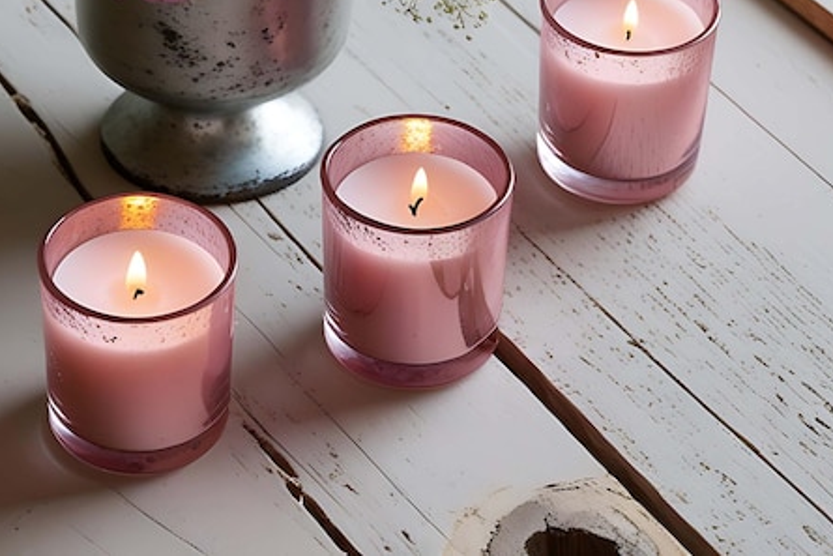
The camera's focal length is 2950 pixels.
In real life, the vase base is about 3.4 inches long.
Side to side, the width of the pink glass candle holder located at (137,332) is about 2.6 inches.
The depth at the pink glass candle holder located at (137,332) is 39.9 inches.
